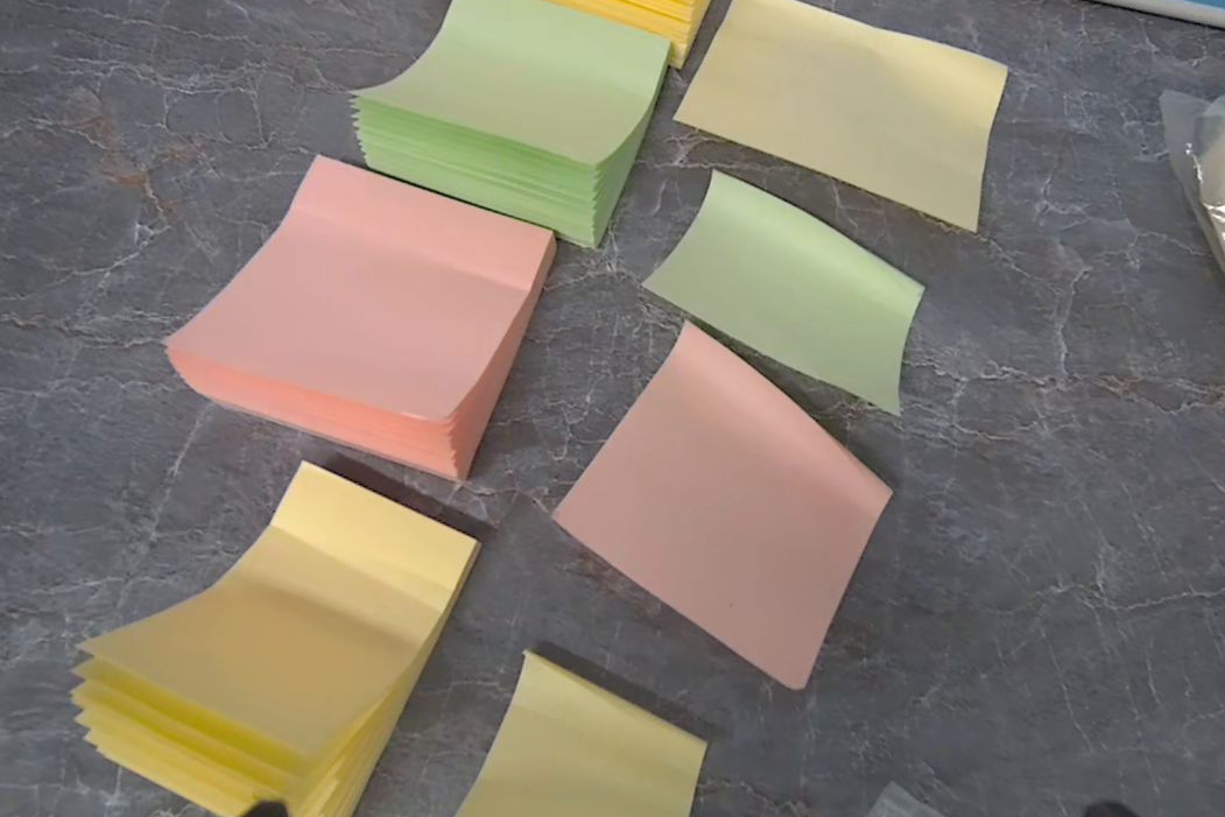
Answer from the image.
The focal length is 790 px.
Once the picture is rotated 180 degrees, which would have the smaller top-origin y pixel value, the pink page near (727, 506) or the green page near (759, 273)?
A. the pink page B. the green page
A

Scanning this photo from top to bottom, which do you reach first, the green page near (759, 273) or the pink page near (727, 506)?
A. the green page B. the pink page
A

